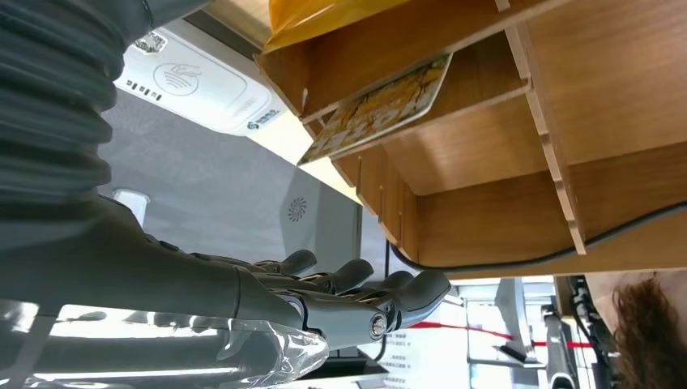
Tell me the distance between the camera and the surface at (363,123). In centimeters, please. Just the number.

12.6

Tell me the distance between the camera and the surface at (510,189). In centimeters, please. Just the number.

21.9

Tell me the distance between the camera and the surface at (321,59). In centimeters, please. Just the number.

18.1

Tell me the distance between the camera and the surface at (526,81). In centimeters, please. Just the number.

12.7

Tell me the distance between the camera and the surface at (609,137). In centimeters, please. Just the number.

18.4

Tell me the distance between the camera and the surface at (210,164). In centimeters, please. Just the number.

228.5

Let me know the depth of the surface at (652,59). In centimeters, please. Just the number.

15.1

